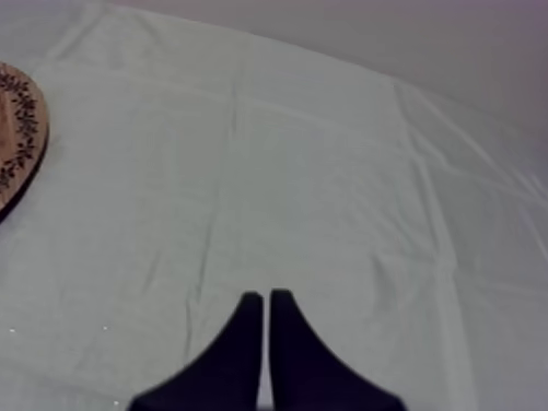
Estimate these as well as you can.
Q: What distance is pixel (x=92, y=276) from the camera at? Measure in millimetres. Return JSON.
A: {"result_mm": 282}
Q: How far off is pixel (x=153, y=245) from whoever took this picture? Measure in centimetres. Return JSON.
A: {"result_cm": 31.4}
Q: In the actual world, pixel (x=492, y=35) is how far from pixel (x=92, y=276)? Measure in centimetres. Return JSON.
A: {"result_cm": 61.3}
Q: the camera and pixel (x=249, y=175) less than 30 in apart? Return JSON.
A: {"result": true}
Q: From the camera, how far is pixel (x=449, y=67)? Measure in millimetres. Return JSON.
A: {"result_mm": 593}
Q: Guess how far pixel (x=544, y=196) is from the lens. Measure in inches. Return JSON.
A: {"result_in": 20.6}
